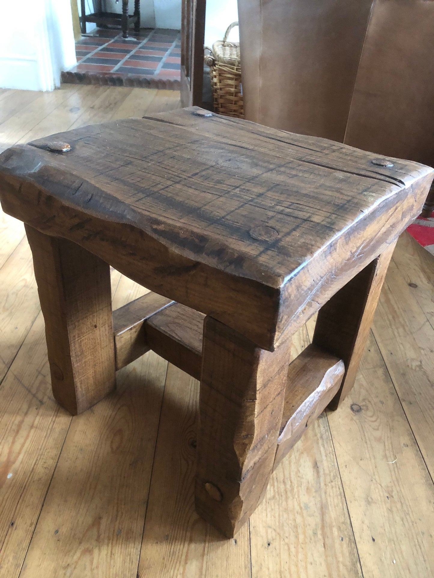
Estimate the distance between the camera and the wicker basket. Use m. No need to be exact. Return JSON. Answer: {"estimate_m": 2.8}
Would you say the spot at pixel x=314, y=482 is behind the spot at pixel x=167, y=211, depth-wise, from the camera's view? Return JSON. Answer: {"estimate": true}
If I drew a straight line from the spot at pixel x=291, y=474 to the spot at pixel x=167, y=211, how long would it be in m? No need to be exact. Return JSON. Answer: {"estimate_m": 0.7}
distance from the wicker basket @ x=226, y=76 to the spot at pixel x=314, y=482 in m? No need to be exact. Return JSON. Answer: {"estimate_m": 1.8}
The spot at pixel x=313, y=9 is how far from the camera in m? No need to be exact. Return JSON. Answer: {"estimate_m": 2.1}
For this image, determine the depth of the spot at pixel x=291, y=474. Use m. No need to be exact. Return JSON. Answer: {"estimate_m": 1.6}
